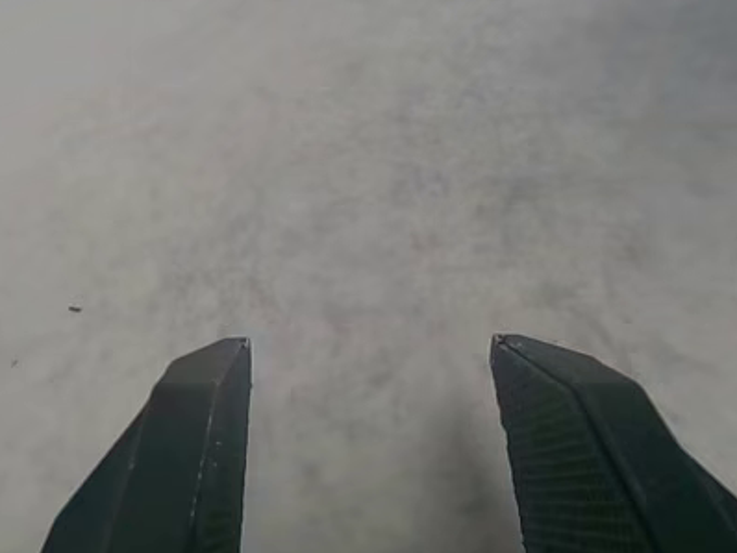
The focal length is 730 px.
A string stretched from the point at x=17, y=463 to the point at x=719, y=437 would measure 10cm.
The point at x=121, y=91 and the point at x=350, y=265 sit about 9cm from each other.
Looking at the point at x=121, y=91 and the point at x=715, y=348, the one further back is the point at x=121, y=91.
